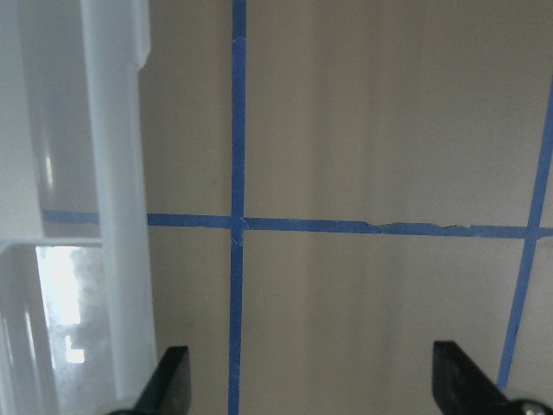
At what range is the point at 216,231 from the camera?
0.32m

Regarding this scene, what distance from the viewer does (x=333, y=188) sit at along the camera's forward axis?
31.5cm

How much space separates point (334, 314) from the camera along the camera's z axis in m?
0.34

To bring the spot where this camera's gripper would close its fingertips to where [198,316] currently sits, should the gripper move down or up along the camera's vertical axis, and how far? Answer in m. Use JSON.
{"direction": "down", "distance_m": 0.034}

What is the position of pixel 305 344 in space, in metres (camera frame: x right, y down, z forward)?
(0.023, 0.119, 0.348)

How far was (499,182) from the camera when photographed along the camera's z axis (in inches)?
12.43

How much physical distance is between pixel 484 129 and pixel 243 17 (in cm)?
19.7

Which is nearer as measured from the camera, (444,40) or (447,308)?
(444,40)

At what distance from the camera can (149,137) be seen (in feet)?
0.99

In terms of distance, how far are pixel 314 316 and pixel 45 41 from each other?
294mm

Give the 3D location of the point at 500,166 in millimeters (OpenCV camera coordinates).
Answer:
(173, -32, 312)

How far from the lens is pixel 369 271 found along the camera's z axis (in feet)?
1.09

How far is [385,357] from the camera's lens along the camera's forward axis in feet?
1.16

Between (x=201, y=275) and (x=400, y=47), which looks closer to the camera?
(x=400, y=47)

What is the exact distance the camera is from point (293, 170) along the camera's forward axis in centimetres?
31.1

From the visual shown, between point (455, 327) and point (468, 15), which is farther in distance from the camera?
point (455, 327)

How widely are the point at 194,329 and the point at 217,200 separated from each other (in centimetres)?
11.6

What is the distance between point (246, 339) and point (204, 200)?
12.7cm

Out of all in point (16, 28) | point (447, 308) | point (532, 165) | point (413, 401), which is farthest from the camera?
point (413, 401)

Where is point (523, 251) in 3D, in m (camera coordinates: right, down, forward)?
(0.202, 0.036, 0.330)

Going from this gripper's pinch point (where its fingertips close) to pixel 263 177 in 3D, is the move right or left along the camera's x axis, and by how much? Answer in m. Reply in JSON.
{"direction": "left", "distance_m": 0.023}

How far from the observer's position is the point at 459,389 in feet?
0.40

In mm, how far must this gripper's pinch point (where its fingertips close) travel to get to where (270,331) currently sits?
191

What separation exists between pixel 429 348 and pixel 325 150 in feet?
0.65

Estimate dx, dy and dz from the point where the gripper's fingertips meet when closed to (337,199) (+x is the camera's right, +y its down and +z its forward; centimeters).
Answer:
(3.5, -6.4, 15.7)

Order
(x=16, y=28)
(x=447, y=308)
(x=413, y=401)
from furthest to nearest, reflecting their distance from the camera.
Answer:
(x=413, y=401), (x=447, y=308), (x=16, y=28)

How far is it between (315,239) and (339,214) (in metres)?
0.03
